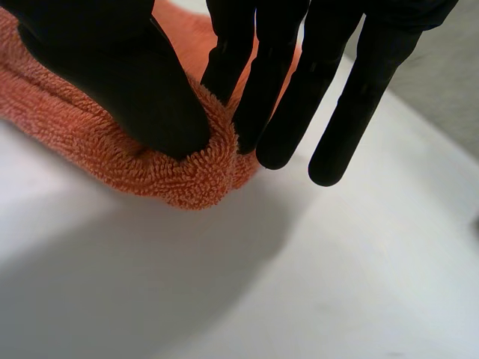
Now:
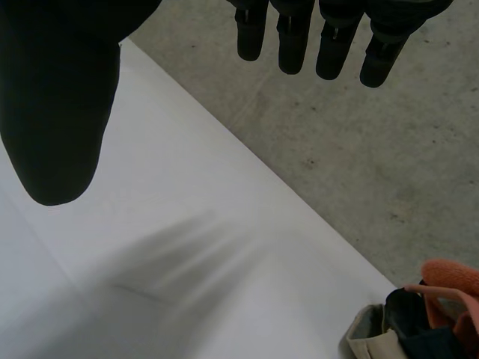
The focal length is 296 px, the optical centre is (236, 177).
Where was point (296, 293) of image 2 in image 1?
[419, 178]
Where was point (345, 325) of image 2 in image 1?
[473, 213]
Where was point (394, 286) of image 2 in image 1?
out of view
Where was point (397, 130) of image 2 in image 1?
out of view
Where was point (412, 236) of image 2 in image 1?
out of view
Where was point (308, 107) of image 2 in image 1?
out of view
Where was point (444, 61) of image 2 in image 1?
out of view
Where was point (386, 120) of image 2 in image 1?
out of view
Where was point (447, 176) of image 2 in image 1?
out of view
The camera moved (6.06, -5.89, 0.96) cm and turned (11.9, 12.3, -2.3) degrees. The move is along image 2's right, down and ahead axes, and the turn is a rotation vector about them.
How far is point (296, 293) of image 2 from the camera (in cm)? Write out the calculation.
In image 1: (419, 178)
Lens distortion: small
Without the rotation = (419, 178) rotated by (-11.9, -12.3, 2.3) degrees = (342, 243)
Shift in y = 243 - 293 = -50 px
Pixels from centre = 243 - 177 = 66 px
Depth = (focal length * move down - pixels from centre * move ahead) / shift = (296 * (-5.89) - 66 * 0.96) / (-50) = (-1743.44 - 63.36) / (-50) = -1806.8 / (-50) = 36.1 cm
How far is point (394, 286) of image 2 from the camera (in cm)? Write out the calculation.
In image 1: out of view, so can't triangulate
Depth by eye ≈ 60.8 cm
